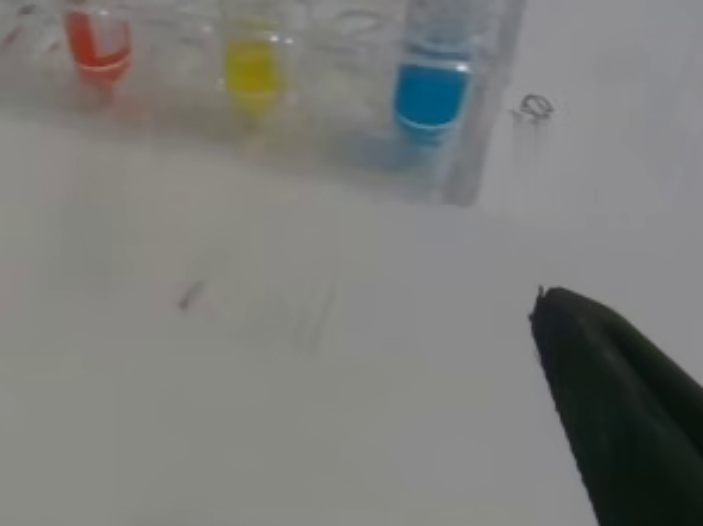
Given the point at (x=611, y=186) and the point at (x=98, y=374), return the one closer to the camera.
The point at (x=98, y=374) is closer to the camera.
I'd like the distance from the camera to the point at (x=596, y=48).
Around 0.420 m.
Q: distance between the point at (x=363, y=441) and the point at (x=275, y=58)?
0.158 m
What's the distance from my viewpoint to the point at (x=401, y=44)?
0.306 m or so.
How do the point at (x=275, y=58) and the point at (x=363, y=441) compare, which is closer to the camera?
It looks like the point at (x=363, y=441) is nearer.
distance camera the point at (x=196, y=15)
0.364 m or so.
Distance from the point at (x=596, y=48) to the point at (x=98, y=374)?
~0.290 m
